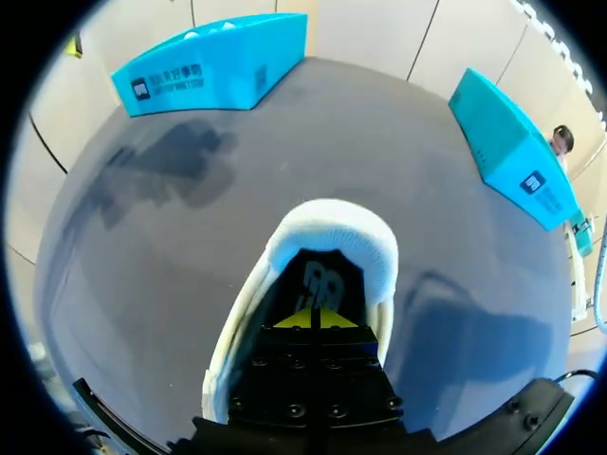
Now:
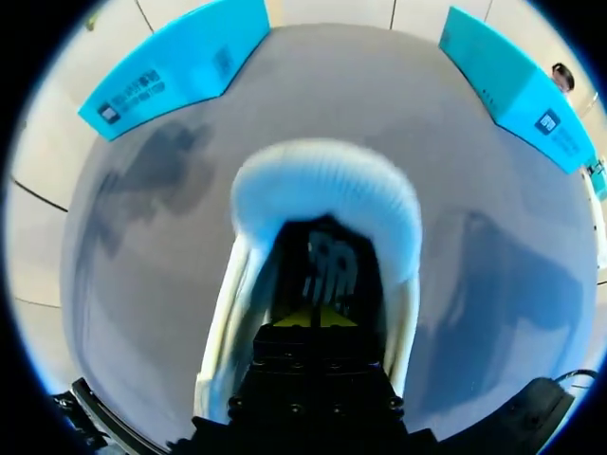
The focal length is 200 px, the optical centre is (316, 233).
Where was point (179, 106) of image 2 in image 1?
[209, 107]
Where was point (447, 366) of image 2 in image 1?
[410, 385]
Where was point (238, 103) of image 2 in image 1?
[265, 122]
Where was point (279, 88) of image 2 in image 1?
[303, 119]
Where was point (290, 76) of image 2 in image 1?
[315, 110]
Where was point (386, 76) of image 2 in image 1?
[396, 128]
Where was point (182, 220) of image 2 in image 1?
[194, 212]
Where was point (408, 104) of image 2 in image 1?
[409, 157]
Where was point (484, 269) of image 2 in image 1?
[450, 305]
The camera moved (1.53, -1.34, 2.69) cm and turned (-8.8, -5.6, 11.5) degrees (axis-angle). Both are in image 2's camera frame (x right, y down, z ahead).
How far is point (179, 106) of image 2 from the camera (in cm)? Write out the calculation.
Same point in image 1: (209, 107)
Lens distortion: too large to triangulate
Estimated depth ≈ 20.6 cm
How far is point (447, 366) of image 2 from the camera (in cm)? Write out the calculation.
Same point in image 1: (410, 385)
Lens distortion: too large to triangulate
Estimated depth ≈ 11.8 cm
